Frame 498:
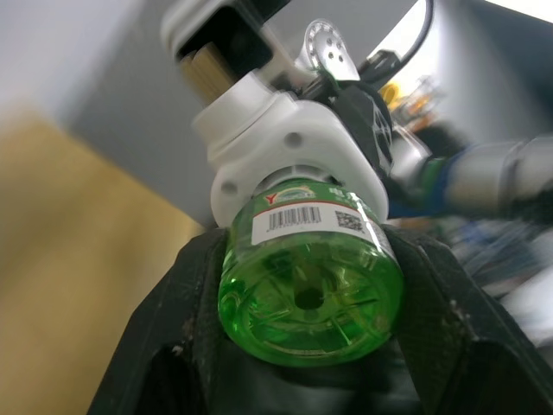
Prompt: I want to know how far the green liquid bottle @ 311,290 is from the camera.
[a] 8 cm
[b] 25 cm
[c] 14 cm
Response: [a] 8 cm

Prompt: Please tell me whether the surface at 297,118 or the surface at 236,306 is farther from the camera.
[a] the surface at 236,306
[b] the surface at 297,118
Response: [b] the surface at 297,118

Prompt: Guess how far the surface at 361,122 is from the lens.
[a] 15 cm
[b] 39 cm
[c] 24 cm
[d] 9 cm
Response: [a] 15 cm

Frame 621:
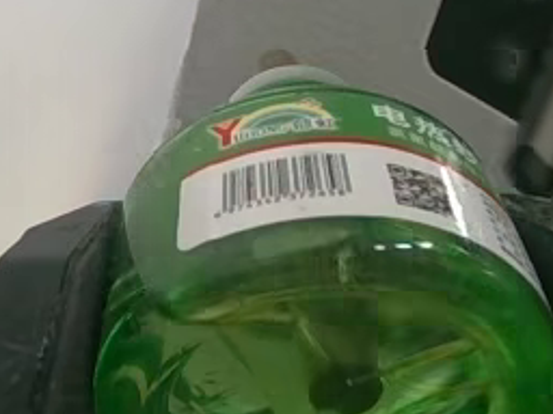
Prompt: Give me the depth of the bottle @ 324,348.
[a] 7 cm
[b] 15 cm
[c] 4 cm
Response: [a] 7 cm

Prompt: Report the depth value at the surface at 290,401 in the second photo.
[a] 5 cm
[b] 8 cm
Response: [b] 8 cm

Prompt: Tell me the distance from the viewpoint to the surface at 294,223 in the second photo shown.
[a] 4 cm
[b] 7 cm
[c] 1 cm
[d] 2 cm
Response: [b] 7 cm

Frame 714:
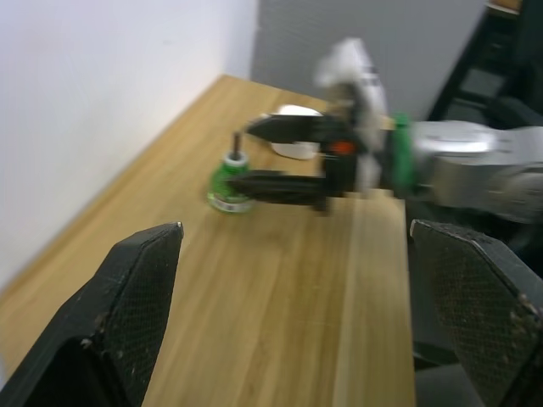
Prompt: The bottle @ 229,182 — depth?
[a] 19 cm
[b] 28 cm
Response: [b] 28 cm

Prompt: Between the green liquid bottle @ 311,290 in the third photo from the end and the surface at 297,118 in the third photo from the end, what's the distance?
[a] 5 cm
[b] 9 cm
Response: [a] 5 cm

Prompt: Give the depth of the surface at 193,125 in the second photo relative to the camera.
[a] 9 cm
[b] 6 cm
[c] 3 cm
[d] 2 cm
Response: [a] 9 cm

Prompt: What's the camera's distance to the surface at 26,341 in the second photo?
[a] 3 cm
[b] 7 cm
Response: [b] 7 cm

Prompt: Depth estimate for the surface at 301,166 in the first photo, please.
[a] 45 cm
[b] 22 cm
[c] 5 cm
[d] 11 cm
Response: [d] 11 cm

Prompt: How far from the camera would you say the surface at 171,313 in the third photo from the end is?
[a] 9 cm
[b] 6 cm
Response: [b] 6 cm

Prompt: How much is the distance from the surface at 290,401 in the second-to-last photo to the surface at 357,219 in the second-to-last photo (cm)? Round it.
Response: 2 cm.

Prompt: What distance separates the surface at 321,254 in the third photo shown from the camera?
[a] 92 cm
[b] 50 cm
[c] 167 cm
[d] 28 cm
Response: [d] 28 cm

